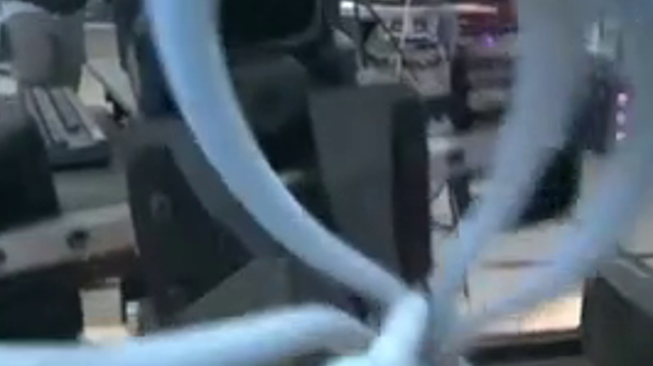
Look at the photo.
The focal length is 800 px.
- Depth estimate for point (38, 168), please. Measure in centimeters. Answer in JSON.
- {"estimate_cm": 21.0}
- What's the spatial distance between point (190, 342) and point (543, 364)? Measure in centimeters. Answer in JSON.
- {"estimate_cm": 62.8}
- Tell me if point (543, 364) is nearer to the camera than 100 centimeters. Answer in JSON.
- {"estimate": true}
